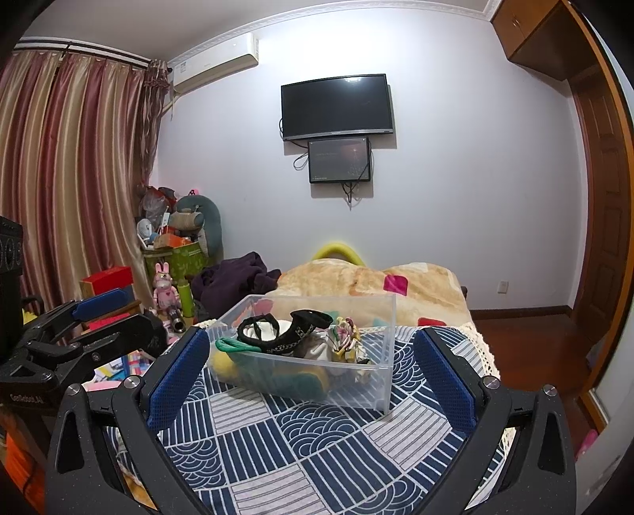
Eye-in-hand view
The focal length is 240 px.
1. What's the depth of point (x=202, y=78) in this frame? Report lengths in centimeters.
approx. 149.9 cm
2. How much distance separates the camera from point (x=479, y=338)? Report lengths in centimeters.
approx. 31.3 cm
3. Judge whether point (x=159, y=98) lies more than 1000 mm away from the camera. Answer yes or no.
yes
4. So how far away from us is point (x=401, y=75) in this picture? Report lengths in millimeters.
approx. 1216 mm
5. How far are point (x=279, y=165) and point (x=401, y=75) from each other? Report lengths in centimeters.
approx. 109.7 cm
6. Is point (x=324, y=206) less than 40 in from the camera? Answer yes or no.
no
